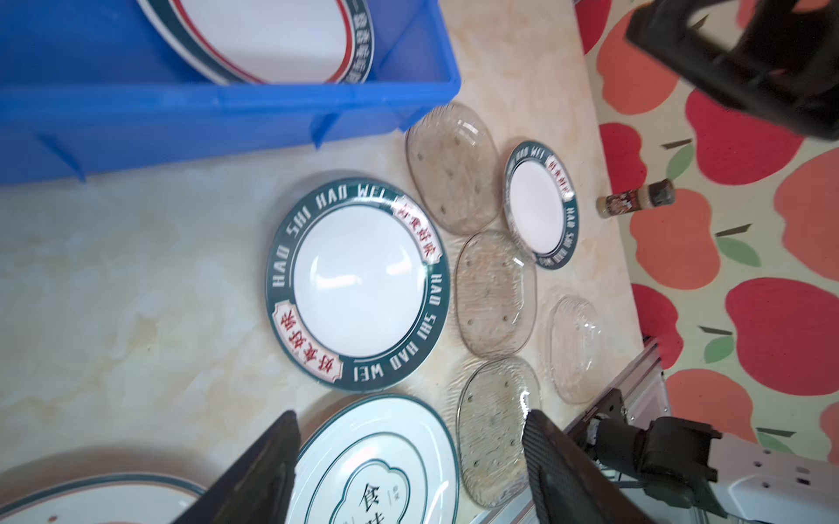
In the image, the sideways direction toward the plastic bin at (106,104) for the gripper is left.
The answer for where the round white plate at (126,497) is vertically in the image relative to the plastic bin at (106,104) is down.
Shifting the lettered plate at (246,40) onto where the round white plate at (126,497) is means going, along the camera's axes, 44 mm left, 297 mm down and 51 mm back.
